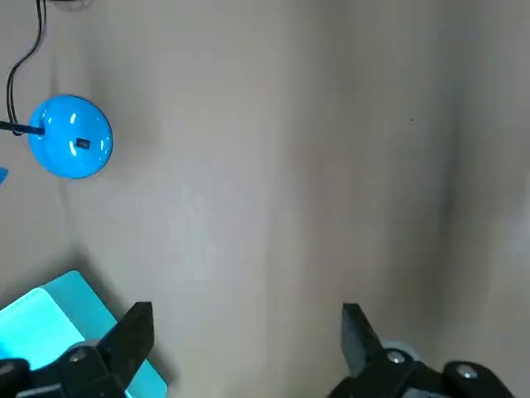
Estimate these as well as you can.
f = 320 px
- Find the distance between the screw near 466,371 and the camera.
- 8.9 cm
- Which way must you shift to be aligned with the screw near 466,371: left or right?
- right
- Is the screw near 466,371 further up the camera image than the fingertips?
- no
